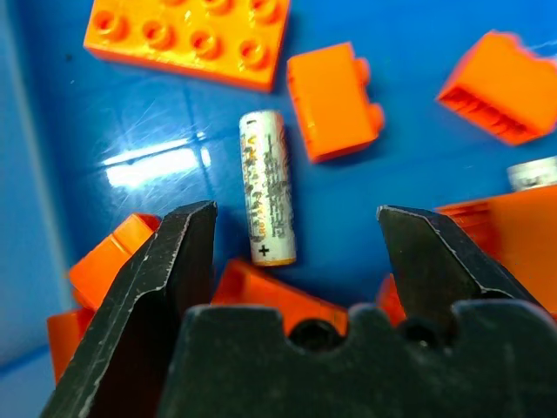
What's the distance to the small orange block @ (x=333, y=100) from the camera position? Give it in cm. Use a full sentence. The small orange block @ (x=333, y=100) has a depth from the camera of 9.9 centimetres.
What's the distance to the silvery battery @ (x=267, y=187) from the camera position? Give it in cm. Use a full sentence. The silvery battery @ (x=267, y=187) has a depth from the camera of 10.0 centimetres.
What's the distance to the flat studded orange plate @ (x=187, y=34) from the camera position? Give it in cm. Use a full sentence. The flat studded orange plate @ (x=187, y=34) has a depth from the camera of 10.5 centimetres.
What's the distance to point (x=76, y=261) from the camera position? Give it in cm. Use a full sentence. Point (x=76, y=261) has a depth from the camera of 10.5 centimetres.
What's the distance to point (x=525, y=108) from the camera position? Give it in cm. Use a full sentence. Point (x=525, y=108) has a depth from the camera of 9.6 centimetres.
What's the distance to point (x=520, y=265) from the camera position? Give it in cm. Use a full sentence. Point (x=520, y=265) has a depth from the camera of 8.8 centimetres.
